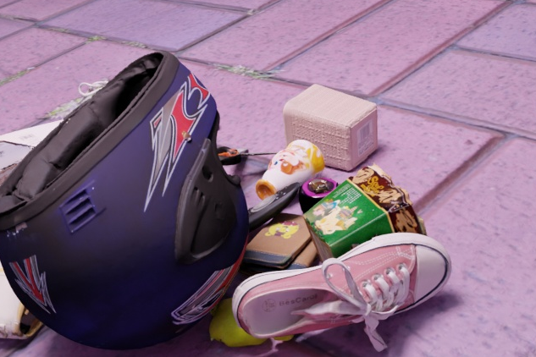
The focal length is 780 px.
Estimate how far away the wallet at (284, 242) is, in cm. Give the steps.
Edges: (244, 256), (317, 255)
Real span parallel to the image plane ≈ 9.0 cm
Apparent span = √((317 − 244)² + (256 − 255)²) = 73 px
Depth = focal length × real span / apparent span = 780 × 9.0 / 73 = 96.2 cm
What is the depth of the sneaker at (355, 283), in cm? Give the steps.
Edges: (237, 324), (449, 256)
Real span parallel to the image plane ≈ 22.4 cm
Apparent span = √((449 − 237)² + (324 − 256)²) = 223 px
Depth = focal length × real span / apparent span = 780 × 22.4 / 223 = 78.3 cm
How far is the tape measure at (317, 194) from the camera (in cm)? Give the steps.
Edges: (301, 209), (336, 181)
Real span parallel to the image plane ≈ 5.9 cm
Apparent span = √((336 − 301)² + (209 − 181)²) = 45 px
Depth = focal length × real span / apparent span = 780 × 5.9 / 45 = 102.3 cm
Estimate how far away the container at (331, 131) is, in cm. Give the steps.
Edges: (284, 127), (377, 127)
Real span parallel to the image plane ≈ 13.4 cm
Apparent span = 377 − 284 = 93 px
Depth = focal length × real span / apparent span = 780 × 13.4 / 93 = 112.4 cm
